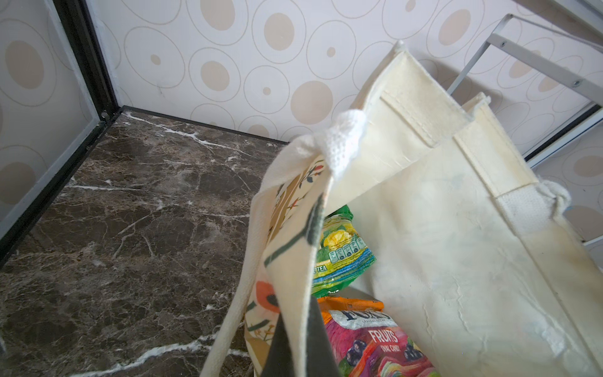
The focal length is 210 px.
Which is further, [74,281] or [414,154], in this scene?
[74,281]

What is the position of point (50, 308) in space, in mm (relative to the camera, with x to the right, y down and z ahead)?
(-274, 122, 231)

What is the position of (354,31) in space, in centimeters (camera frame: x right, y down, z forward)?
(11.0, -29.1, 41.7)

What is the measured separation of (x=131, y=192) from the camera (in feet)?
1.11

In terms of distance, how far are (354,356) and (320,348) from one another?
0.14 m

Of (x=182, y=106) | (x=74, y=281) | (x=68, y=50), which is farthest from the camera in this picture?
(x=182, y=106)

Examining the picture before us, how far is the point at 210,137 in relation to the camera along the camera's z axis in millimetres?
468

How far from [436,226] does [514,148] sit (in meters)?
0.09

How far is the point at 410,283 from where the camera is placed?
25.9 centimetres

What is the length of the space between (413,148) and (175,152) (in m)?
0.42

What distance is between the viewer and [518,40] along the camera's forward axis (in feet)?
1.48

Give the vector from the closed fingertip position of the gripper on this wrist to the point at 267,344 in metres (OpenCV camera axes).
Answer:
(-0.014, 0.016, 0.003)

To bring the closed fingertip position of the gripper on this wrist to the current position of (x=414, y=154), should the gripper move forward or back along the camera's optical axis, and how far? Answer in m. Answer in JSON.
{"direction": "forward", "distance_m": 0.065}

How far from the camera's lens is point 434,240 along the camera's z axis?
232mm

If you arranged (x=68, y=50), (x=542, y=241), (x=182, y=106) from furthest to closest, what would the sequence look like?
1. (x=182, y=106)
2. (x=68, y=50)
3. (x=542, y=241)

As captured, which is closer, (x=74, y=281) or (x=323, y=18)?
(x=74, y=281)

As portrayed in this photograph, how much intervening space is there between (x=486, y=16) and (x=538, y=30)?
0.13 meters

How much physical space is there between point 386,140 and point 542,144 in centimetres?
88.6

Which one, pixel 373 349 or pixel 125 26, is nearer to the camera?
pixel 373 349

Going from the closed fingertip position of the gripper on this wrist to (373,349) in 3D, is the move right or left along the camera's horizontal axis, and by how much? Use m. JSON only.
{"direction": "right", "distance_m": 0.067}

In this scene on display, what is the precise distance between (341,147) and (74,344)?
334 millimetres

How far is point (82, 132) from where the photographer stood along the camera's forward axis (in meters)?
0.42

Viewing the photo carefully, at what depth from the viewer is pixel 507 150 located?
17.6cm

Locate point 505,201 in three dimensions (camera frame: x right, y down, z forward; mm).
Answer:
(181, 10, 184)

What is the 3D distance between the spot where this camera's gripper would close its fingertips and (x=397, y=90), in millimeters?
137

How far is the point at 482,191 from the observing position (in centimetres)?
19.4

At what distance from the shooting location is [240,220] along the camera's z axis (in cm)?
37.1
